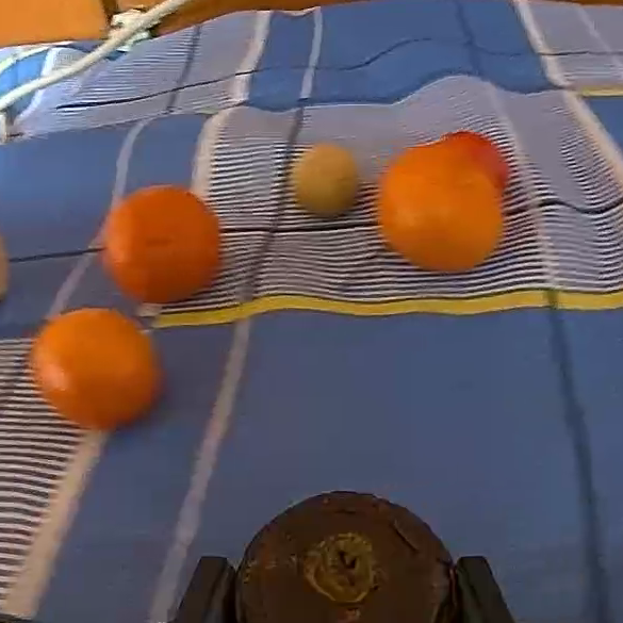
For the dark brown round fruit located at [344, 608] versus the small yellow-green fruit located at [324, 177], the deeper object is the small yellow-green fruit.
The small yellow-green fruit located at [324, 177] is roughly 25 millimeters across.
The camera sees the red fruit located at [478, 150] at a depth of 201 millimeters.
Going straight from the red fruit located at [478, 150] to the small yellow-green fruit located at [324, 177] covers 56 millimeters.
